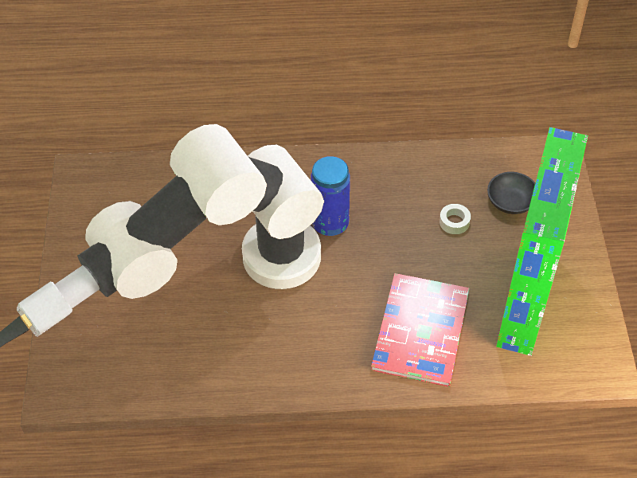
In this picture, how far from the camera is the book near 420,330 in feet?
Around 5.8 feet
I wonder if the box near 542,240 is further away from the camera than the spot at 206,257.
Nope
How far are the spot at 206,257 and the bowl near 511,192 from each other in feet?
Around 1.8 feet
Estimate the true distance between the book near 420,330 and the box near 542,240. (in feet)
Around 1.1 feet
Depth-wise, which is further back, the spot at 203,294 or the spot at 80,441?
The spot at 80,441
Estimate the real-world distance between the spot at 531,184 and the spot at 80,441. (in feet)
Around 3.7 feet
